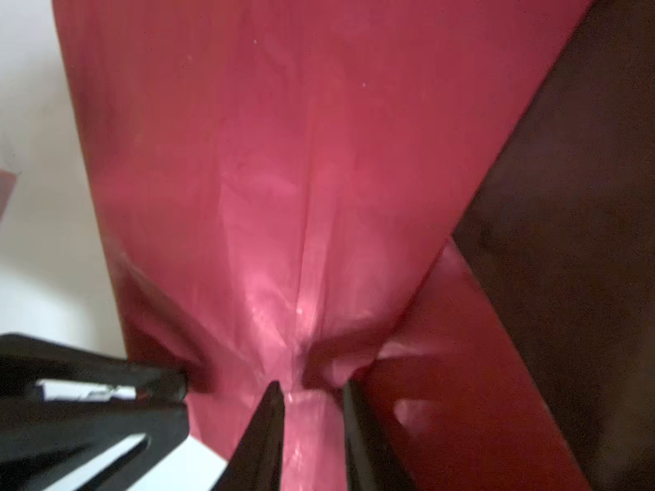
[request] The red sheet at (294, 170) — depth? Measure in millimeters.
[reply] Around 88 millimeters
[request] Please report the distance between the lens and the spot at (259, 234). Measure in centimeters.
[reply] Around 9.9 centimeters
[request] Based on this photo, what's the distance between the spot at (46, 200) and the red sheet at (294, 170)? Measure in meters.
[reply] Around 0.195 meters
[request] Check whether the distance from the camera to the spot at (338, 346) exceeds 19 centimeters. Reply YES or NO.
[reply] NO
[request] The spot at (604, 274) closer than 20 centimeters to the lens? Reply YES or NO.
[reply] YES
